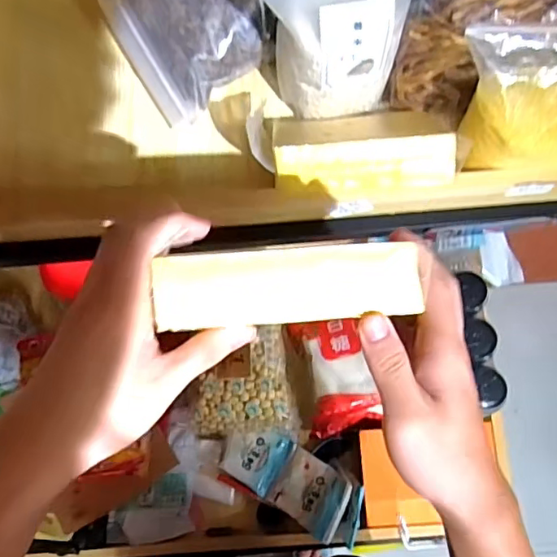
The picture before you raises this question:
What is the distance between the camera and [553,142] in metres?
0.437

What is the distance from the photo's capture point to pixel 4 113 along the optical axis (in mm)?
556

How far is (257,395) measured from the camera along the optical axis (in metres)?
0.678

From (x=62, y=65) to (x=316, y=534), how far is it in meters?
0.632

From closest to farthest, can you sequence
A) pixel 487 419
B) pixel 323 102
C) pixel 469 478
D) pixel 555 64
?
pixel 469 478 < pixel 555 64 < pixel 323 102 < pixel 487 419

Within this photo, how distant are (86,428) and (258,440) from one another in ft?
1.793

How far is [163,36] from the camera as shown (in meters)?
0.502

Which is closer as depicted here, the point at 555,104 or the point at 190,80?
the point at 555,104

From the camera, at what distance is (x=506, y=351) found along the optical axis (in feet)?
4.709

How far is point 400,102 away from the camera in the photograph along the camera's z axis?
52.1 centimetres

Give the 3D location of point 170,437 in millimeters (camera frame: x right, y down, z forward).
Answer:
(-162, 239, 784)

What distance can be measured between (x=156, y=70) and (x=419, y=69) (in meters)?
0.236

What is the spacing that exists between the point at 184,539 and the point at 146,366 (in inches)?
22.70

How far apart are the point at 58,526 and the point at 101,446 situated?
1.791 ft

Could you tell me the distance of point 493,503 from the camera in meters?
0.279

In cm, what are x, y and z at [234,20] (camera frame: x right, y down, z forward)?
(-3.7, -21.8, 49.0)

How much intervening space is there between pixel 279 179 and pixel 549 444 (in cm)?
122.8

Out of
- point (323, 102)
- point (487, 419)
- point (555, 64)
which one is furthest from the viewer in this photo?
point (487, 419)

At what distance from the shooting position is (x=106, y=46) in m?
0.563

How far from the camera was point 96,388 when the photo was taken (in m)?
0.274

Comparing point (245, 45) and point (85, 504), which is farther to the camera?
point (85, 504)

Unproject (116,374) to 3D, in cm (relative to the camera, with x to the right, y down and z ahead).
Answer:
(-8.4, 5.1, 27.8)

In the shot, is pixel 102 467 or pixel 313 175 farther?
pixel 102 467
